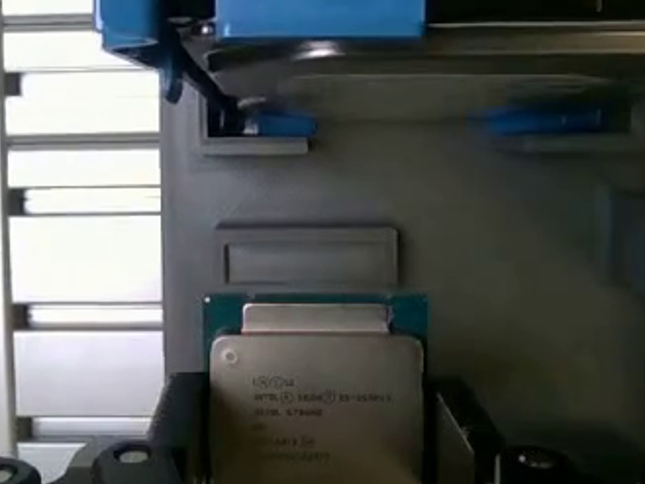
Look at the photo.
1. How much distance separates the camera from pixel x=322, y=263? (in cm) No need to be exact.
24cm
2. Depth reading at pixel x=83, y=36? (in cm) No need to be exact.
24cm
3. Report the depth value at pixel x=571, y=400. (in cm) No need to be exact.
26cm
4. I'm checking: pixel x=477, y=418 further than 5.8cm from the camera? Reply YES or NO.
YES
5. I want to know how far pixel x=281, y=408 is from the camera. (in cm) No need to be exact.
14cm
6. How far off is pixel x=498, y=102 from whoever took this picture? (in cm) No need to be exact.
19cm
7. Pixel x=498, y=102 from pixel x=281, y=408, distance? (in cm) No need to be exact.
10cm
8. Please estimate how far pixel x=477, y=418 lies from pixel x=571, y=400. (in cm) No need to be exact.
14cm
